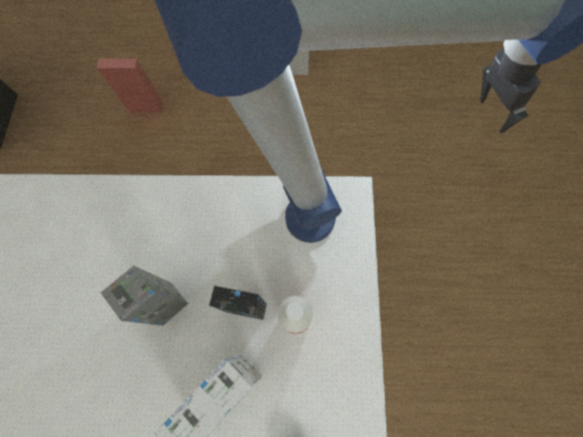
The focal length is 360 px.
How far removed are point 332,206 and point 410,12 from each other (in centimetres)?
42.2

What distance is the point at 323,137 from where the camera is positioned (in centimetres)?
197.3

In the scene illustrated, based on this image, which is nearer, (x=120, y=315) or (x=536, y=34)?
(x=536, y=34)

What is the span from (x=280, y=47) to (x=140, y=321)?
0.61m

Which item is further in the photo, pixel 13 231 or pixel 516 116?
pixel 13 231

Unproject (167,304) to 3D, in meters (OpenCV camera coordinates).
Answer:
(-0.254, 0.176, 0.736)

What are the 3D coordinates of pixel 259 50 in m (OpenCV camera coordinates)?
(-0.024, -0.127, 0.272)

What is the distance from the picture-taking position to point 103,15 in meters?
2.30

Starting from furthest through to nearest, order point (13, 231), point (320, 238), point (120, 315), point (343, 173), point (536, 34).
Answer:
point (343, 173) → point (13, 231) → point (320, 238) → point (120, 315) → point (536, 34)

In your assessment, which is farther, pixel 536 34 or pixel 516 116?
pixel 516 116

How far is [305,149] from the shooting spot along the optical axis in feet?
1.61

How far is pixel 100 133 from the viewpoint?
2.01m

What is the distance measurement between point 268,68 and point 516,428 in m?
1.84

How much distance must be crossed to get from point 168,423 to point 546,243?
186.7cm

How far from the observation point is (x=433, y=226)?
1.80 m

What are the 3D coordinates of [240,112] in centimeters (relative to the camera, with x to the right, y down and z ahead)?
(-5.5, -11.3, 38.3)

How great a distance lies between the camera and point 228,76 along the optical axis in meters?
0.28

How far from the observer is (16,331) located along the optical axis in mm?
826

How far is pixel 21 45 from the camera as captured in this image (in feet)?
7.31

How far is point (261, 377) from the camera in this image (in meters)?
0.78

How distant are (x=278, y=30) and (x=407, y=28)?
151 mm

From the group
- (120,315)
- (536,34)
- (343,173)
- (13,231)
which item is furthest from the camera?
(343,173)

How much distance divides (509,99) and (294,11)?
0.54m
